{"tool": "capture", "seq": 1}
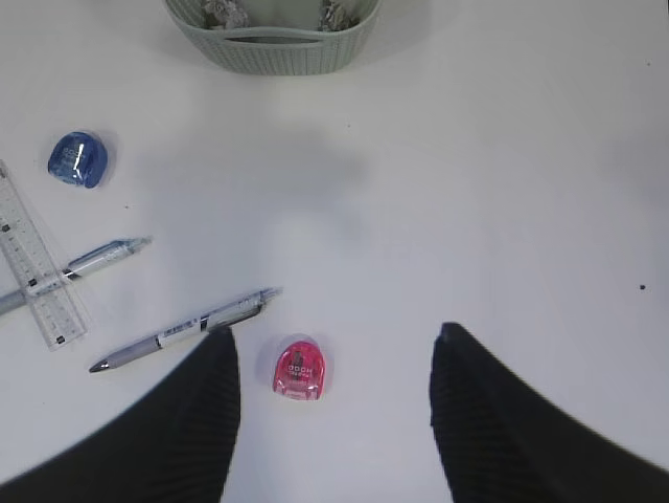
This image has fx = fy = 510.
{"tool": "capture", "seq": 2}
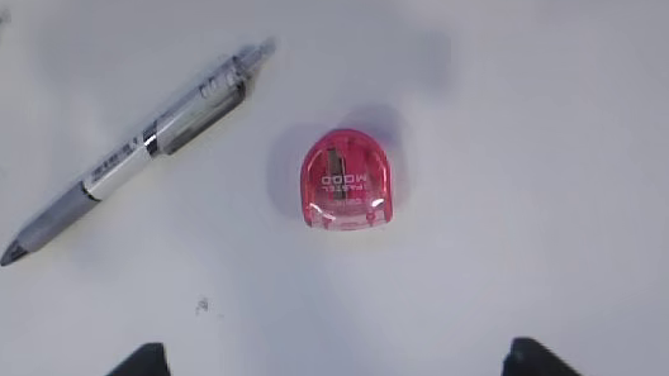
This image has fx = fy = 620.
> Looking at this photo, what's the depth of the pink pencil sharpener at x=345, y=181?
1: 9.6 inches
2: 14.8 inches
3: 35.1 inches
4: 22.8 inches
1
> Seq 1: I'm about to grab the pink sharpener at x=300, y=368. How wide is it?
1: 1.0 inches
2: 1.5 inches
2
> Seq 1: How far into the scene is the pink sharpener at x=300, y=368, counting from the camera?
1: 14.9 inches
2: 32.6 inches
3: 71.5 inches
1
